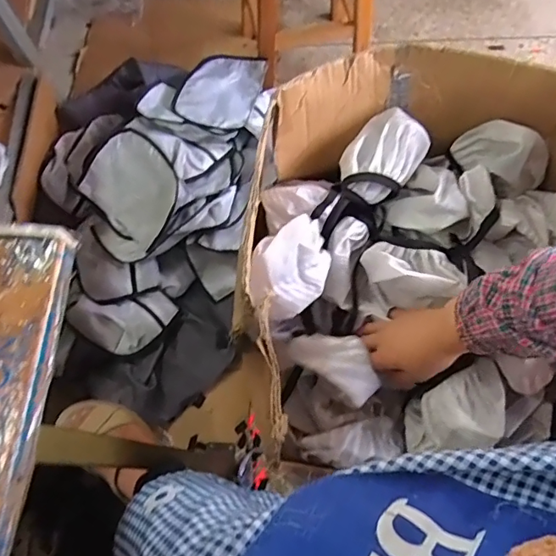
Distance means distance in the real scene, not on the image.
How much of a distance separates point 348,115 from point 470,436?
0.403m

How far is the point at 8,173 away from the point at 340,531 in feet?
3.177

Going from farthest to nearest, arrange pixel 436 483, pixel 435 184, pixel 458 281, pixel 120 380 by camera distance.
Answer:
1. pixel 120 380
2. pixel 435 184
3. pixel 458 281
4. pixel 436 483

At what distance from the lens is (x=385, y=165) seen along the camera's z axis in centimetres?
60.9

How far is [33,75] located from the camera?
43.99 inches

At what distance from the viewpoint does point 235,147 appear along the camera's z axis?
102.7 cm

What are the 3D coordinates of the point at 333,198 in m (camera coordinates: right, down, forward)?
(0.067, -0.096, 0.602)

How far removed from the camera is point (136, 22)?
135.6 cm

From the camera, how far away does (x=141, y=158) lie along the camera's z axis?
0.936 m

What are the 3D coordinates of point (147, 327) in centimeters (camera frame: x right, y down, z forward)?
(-25.4, 9.6, 96.7)

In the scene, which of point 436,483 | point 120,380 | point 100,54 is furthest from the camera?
point 100,54

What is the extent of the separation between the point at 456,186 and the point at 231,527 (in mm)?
457

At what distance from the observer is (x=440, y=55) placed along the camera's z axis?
1.870 ft

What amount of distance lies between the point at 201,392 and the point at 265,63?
71.8cm

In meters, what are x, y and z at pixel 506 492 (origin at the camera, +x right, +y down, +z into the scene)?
(0.157, 0.148, 0.343)

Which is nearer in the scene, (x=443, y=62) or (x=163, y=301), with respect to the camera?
(x=443, y=62)

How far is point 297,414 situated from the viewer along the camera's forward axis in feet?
2.186

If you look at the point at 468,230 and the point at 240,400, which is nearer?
the point at 468,230

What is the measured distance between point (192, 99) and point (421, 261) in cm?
68.2

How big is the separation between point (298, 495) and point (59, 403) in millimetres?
761

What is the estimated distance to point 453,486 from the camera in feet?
1.134

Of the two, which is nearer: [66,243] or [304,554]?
[66,243]

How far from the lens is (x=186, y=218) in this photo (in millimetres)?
938
